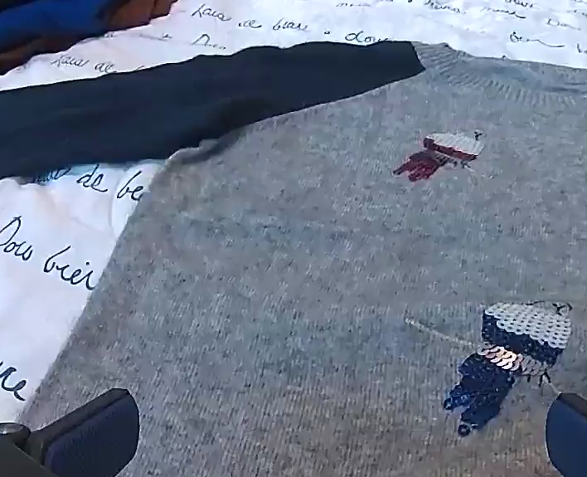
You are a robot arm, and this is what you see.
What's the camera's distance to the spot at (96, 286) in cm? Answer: 26.3
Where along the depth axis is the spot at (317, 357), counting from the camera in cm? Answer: 23.2
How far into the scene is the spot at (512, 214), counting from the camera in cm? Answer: 30.8
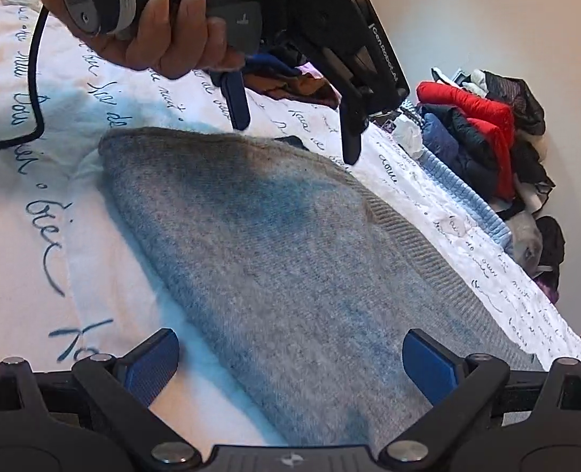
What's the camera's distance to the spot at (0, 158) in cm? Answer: 14.6
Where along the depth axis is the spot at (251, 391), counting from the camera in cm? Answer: 14.1
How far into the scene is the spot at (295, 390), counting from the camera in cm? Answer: 14.8
